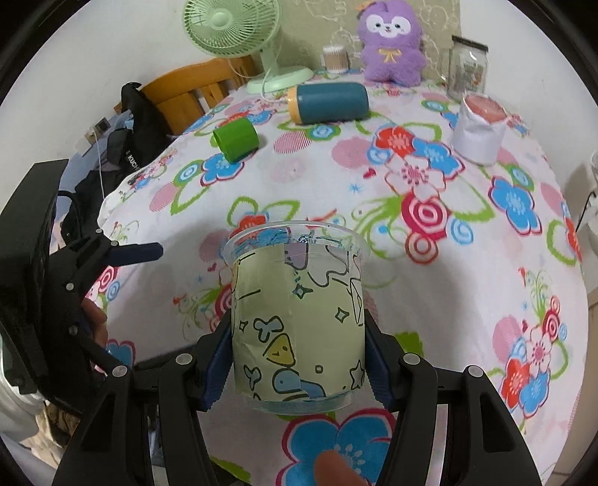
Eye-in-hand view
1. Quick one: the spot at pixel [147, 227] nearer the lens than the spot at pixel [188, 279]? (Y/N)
N.
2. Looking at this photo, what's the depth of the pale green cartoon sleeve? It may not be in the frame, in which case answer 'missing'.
Approximately 7.8 centimeters.
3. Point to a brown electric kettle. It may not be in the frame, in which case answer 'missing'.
missing
